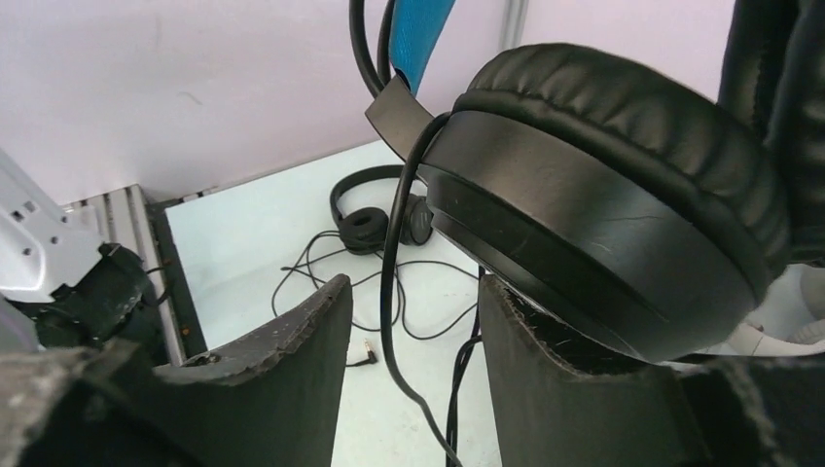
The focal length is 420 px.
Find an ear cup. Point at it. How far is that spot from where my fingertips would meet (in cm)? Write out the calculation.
Where the fingertips would meet: pixel (413, 284), depth: about 14.9 cm
Ear cup: pixel (580, 92), depth: about 9.2 cm
Ahead = object depth - fingertip depth = 9.2 - 14.9 = -5.7 cm
Right of the fingertips: about 3.7 cm
Down from the fingertips: about -4.9 cm
Distance = sqrt(ahead^2 + right^2 + down^2) = sqrt((-5.7)^2 + 3.7^2 + (-4.9)^2) = 8.4 cm
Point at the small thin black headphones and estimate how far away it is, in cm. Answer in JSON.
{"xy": [362, 226], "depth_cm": 53.8}
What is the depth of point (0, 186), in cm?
28.5
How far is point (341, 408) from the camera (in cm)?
41.8
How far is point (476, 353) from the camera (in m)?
0.463
